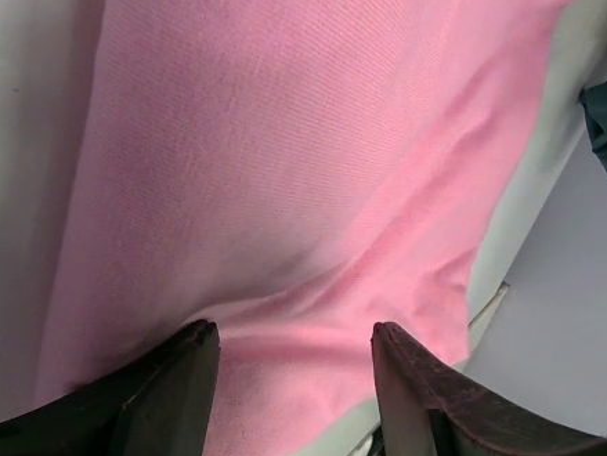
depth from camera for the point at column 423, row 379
about 96 millimetres

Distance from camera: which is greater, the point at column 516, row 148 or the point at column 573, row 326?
the point at column 573, row 326

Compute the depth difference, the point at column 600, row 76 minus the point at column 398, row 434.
about 428 millimetres

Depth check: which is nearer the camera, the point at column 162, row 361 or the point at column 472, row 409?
the point at column 472, row 409

